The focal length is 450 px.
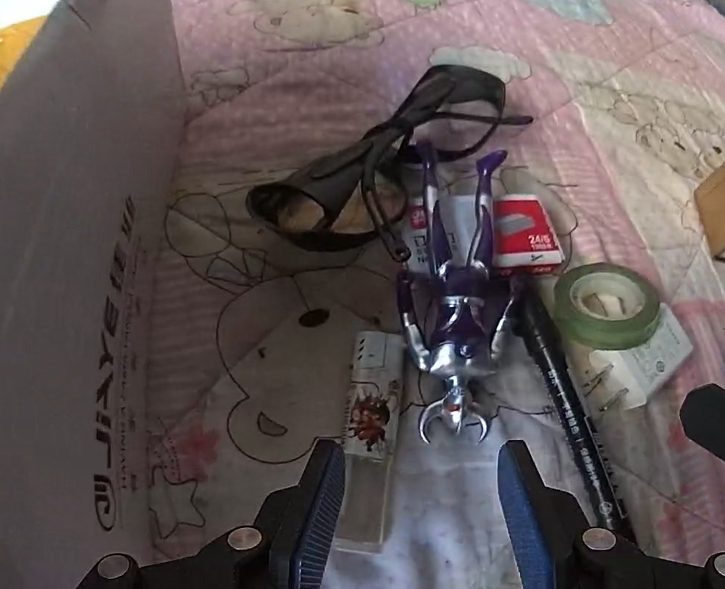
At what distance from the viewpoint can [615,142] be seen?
0.24 metres

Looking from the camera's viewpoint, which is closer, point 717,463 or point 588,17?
point 717,463

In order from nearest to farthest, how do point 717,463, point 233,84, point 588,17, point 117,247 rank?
1. point 117,247
2. point 717,463
3. point 233,84
4. point 588,17

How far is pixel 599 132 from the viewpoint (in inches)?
9.63

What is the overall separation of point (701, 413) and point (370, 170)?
146 millimetres

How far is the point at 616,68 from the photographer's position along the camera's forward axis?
0.29m

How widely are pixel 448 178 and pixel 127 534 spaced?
7.85 inches

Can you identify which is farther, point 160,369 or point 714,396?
point 160,369

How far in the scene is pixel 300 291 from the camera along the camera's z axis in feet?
0.59

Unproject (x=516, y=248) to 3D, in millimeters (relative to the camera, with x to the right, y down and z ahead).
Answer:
(63, -20, 180)

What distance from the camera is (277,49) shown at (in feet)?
0.81

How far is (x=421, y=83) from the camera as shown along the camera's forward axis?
213 mm

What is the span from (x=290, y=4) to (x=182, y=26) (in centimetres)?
7.6

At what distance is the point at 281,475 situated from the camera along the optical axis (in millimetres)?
149

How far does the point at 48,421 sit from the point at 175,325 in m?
0.09

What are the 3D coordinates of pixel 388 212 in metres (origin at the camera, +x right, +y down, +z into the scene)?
(0.010, -0.032, 0.175)

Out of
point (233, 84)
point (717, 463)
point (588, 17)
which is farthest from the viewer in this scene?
point (588, 17)

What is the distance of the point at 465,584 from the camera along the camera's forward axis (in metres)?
0.14

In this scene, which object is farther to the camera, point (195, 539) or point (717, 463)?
point (717, 463)

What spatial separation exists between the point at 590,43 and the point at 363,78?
0.21 m

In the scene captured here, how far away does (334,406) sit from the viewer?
0.16m

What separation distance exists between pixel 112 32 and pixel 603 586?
0.608ft

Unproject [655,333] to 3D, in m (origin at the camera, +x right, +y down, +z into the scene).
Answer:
(0.125, 0.015, 0.165)
